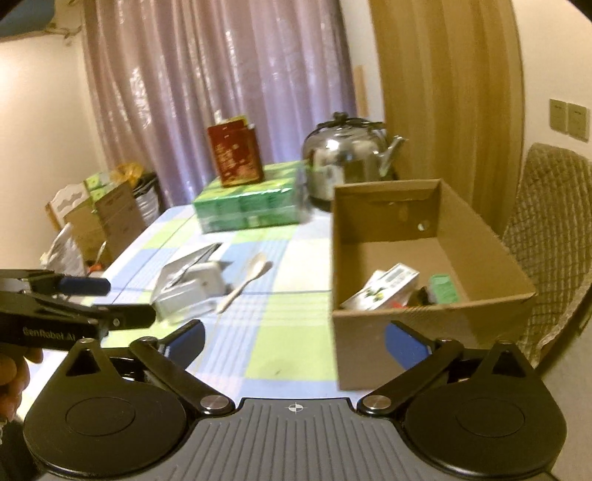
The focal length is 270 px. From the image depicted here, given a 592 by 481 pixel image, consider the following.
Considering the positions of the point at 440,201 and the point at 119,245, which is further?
the point at 119,245

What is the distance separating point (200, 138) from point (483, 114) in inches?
57.61

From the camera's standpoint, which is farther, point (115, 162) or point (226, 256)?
point (115, 162)

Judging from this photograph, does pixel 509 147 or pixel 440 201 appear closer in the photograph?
pixel 440 201

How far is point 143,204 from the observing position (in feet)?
4.921

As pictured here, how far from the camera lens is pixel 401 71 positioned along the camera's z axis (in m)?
0.590

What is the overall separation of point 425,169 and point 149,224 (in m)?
1.555

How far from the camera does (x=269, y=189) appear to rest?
626 millimetres

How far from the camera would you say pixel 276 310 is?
428 mm

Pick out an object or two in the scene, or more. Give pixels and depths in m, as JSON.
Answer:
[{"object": "green packet", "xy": [444, 289], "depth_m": 0.320}, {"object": "white carton", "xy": [381, 287], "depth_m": 0.353}]

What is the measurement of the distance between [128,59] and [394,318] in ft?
6.780

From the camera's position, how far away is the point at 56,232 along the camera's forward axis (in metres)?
1.124

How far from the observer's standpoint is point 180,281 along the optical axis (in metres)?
0.464

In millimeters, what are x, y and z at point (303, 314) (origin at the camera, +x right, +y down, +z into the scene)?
(13, 88, 411)

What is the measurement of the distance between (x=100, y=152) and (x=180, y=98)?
843 millimetres

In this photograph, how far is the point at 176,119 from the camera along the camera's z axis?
4.727 feet

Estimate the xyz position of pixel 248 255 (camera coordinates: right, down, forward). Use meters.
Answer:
(-0.096, 0.000, 0.578)

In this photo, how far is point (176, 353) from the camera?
0.090 metres
